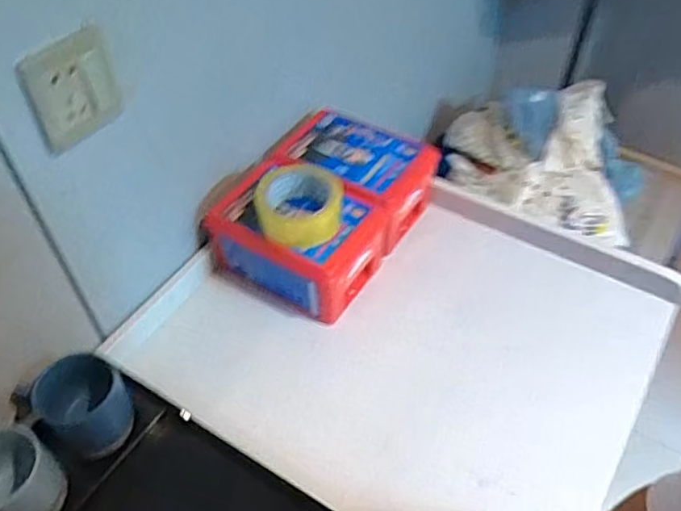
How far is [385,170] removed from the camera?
0.836m

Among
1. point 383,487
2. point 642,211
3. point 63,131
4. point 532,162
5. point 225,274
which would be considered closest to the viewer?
point 63,131

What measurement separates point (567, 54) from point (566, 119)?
1.470 feet

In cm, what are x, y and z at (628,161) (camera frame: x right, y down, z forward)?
(70.4, -22.9, 155.4)

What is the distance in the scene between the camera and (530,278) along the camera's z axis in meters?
0.860

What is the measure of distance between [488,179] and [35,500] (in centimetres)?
93.8

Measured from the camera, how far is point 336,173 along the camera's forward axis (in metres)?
0.833

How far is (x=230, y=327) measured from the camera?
793 mm

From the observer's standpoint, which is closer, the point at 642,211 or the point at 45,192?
the point at 45,192

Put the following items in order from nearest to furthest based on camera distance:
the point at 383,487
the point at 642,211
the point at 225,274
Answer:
the point at 383,487 → the point at 225,274 → the point at 642,211

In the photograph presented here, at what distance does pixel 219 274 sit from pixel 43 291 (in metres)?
0.244

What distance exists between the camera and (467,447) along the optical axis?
694 mm

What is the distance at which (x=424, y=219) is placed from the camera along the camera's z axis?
91.6 centimetres

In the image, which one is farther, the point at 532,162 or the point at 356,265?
the point at 532,162

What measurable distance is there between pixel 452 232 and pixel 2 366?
597mm

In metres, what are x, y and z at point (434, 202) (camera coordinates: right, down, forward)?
(0.141, -0.080, 0.947)

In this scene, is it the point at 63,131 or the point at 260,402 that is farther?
the point at 260,402

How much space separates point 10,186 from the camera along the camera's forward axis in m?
0.557

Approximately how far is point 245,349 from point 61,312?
0.730ft

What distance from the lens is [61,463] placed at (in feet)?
2.092

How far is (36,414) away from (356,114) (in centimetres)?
160.3

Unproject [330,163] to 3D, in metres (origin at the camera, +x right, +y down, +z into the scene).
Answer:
(-0.014, -0.124, 0.850)

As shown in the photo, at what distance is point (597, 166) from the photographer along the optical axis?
1.209m
